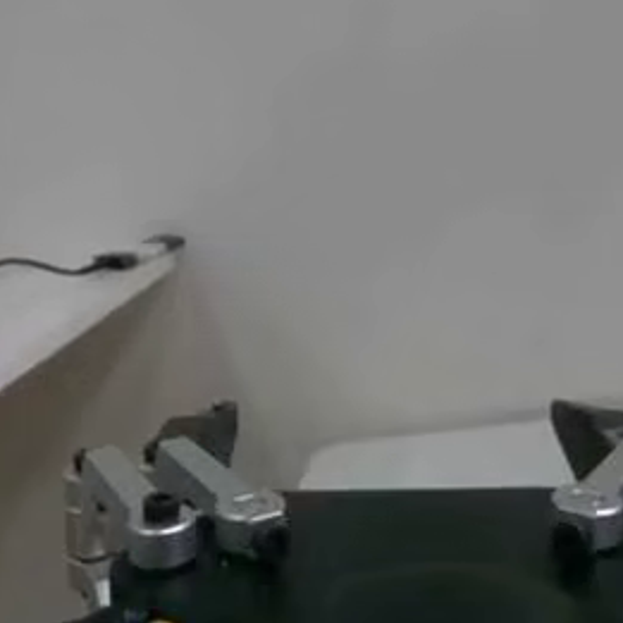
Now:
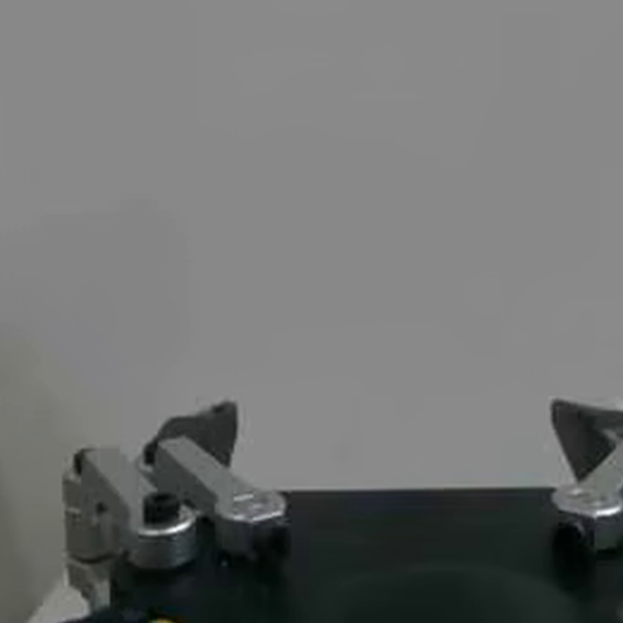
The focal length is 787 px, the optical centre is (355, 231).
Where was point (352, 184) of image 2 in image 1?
[524, 91]
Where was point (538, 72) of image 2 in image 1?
out of view
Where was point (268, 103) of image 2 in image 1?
[432, 23]
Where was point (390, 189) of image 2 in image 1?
[563, 90]
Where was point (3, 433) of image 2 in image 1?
[239, 352]
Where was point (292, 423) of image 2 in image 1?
[492, 322]
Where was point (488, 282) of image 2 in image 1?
out of view
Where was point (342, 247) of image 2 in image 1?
[522, 152]
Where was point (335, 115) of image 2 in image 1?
[500, 24]
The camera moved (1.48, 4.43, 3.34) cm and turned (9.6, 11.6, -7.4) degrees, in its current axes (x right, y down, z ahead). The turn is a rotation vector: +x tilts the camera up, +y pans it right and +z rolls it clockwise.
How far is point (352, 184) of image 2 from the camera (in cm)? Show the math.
In image 1: (524, 91)
Lens distortion: small
Without the rotation = (524, 91) rotated by (-9.6, -11.6, 7.4) degrees = (369, 238)
Disparity in y = 238 - 184 = 54 px
Pixels from centre = 238 - 231 = 7 px
Depth = (focal length × move down - pixels from centre × move ahead) / disparity = (787 × 4.43 - 7 × 3.34) / 54 = (3486.41 - 23.38) / 54 = 3463.03 / 54 = 64.1 cm
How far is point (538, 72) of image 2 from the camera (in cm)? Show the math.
In image 1: out of view, so can't triangulate
Depth ≈ 63.9 cm
